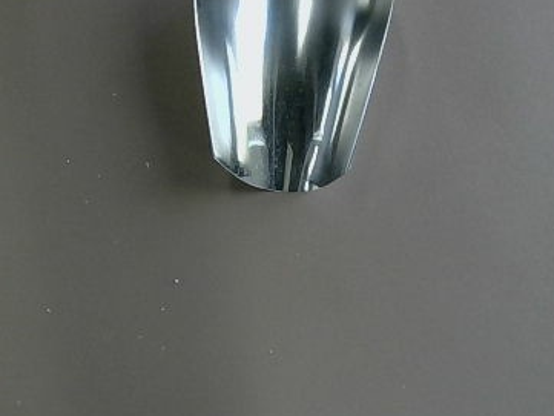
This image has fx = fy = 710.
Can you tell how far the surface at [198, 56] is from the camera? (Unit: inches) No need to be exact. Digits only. 15
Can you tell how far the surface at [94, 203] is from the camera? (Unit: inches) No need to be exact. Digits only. 15
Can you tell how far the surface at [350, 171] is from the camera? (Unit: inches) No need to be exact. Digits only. 15
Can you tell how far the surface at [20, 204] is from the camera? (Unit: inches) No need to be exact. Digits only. 15
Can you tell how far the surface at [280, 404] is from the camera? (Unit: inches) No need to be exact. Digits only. 15
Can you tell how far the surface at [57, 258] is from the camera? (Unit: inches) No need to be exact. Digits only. 15
